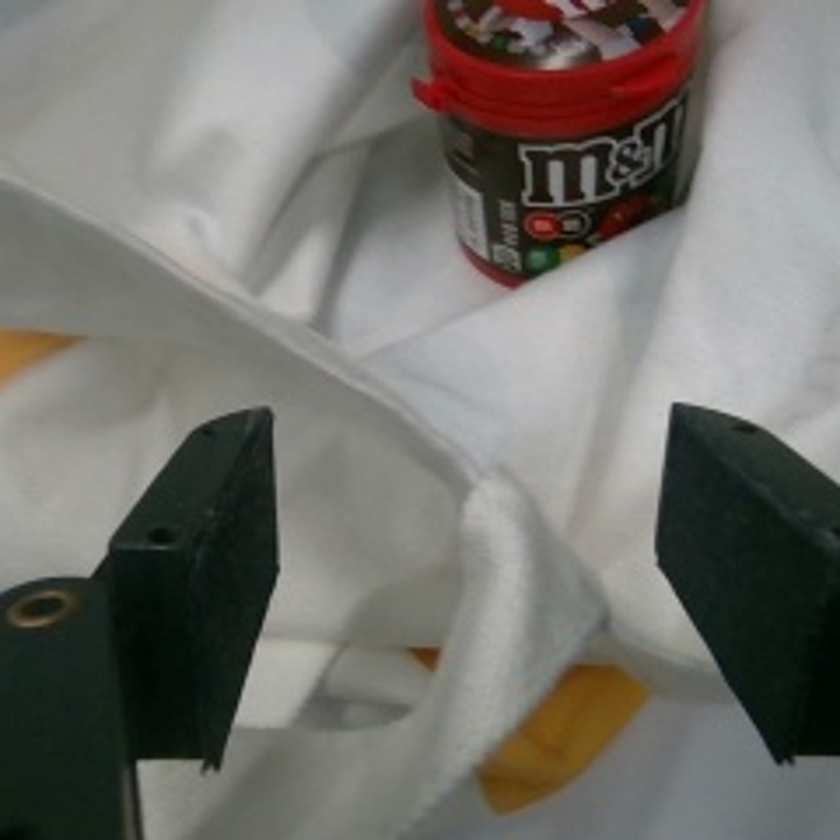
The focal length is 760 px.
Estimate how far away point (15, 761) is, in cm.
5.1
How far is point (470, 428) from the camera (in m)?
0.174
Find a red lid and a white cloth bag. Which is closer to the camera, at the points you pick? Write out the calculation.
Red lid: at (547, 64), depth ≈ 16.4 cm
White cloth bag: at (138, 176), depth ≈ 20.3 cm
Compare the depths: 16.4 < 20.3
Closer to the camera: red lid
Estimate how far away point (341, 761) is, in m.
0.138
